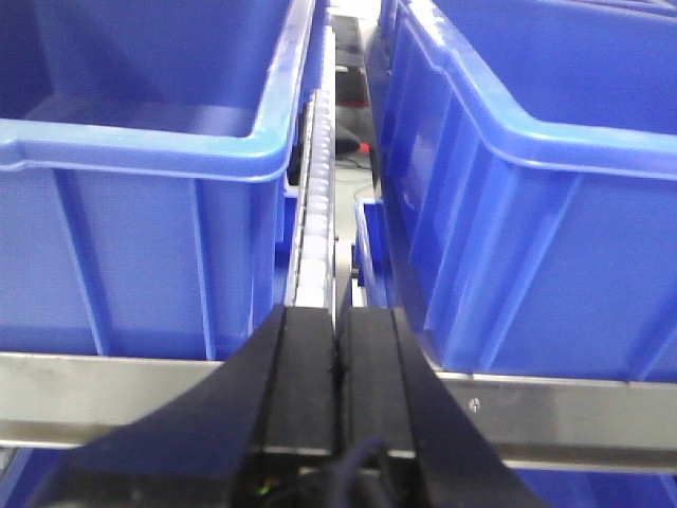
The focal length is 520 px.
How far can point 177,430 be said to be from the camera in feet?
0.22

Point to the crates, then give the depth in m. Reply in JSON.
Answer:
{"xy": [231, 249], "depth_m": 0.260}

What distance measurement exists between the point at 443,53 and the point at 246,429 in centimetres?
29.8

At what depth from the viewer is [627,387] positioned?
1.091 feet

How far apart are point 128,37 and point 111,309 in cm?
43.8

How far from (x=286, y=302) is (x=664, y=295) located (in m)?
0.24

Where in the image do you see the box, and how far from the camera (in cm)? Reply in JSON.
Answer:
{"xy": [530, 211], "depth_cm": 23.0}

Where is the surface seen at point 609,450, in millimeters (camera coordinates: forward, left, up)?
(366, -197, -153)

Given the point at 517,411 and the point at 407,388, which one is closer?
the point at 407,388

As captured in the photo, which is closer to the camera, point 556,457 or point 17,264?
point 17,264

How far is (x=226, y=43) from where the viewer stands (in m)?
0.61

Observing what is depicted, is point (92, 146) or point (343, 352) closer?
point (343, 352)

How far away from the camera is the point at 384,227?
519 millimetres

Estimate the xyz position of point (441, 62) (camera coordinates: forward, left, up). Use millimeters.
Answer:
(324, -71, 104)

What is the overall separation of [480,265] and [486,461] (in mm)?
210

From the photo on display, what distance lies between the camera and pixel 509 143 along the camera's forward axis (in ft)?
0.71

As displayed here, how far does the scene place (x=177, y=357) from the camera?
0.32 metres

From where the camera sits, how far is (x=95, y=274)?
277mm

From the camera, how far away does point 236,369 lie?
0.288 ft
